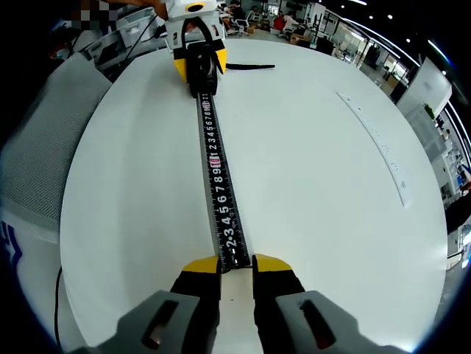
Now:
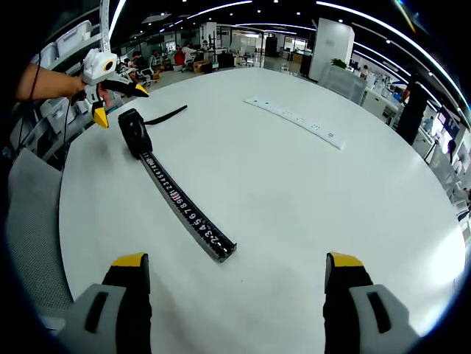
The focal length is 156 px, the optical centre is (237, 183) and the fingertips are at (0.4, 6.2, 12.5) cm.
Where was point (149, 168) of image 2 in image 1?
[201, 112]
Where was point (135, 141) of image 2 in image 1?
[197, 76]
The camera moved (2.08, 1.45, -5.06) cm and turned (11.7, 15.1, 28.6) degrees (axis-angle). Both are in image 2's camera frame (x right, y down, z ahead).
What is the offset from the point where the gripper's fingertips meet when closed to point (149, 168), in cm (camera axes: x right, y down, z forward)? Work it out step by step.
In image 1: (201, 112)
Lens distortion: too large to triangulate
Estimated depth: about 22.6 cm
Right of the camera: about -14.4 cm
Down from the camera: about -2.4 cm
Offset = (right, down, depth) - fingertips = (-14.4, -2.4, 22.6) - (0.4, 6.2, 12.5) = (-14.8, -8.6, 10.1) cm
Between the fingers? no
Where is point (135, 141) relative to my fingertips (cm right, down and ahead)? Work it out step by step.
In image 1: (197, 76)
Lens distortion: too large to triangulate
Estimated depth: about 22.7 cm
Right of the camera: about -18.3 cm
Down from the camera: about -7.5 cm
Offset = (right, down, depth) - fingertips = (-18.3, -7.5, 22.7) - (0.4, 6.2, 12.5) = (-18.7, -13.7, 10.2) cm
Between the fingers? no
